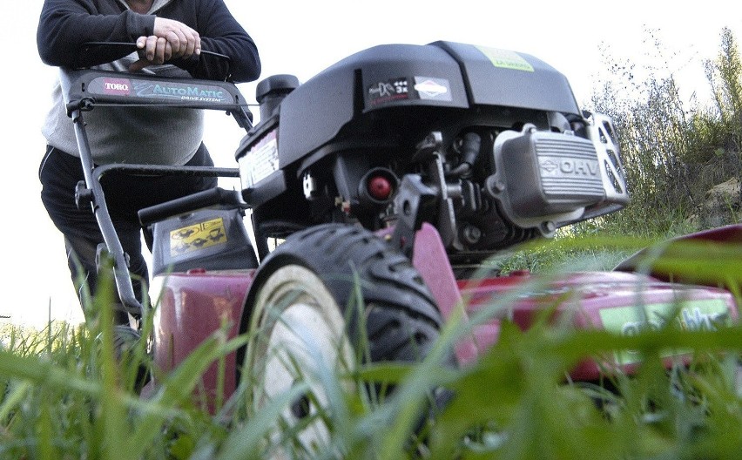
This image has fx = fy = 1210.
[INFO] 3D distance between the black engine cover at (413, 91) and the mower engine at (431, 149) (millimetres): 59
